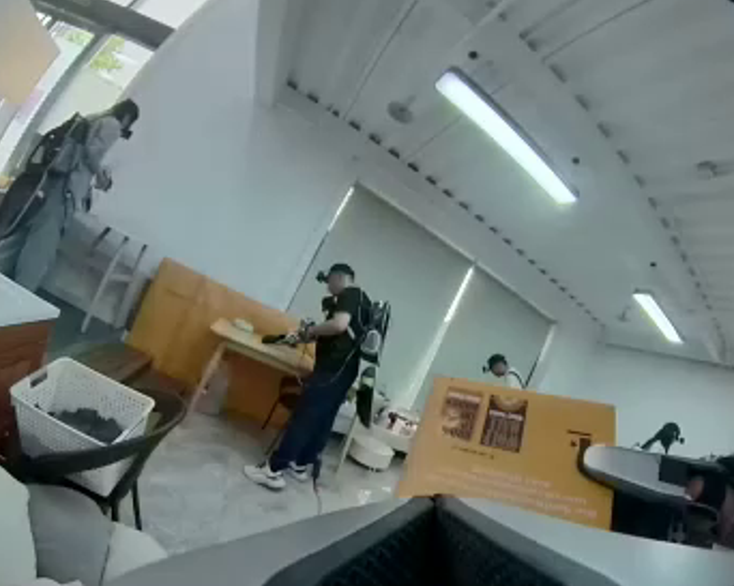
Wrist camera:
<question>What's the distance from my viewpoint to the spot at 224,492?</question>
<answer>169 centimeters.</answer>
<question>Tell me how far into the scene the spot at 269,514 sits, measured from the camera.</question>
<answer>167 centimeters.</answer>
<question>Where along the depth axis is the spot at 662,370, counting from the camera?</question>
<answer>339 centimeters.</answer>
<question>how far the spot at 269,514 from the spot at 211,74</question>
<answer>395 centimeters.</answer>
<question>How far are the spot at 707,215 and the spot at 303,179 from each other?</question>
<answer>372 centimeters.</answer>
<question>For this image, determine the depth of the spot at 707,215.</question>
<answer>169 centimeters.</answer>
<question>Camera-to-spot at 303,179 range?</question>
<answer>341 centimeters.</answer>
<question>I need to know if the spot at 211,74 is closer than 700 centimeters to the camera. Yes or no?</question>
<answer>Yes.</answer>
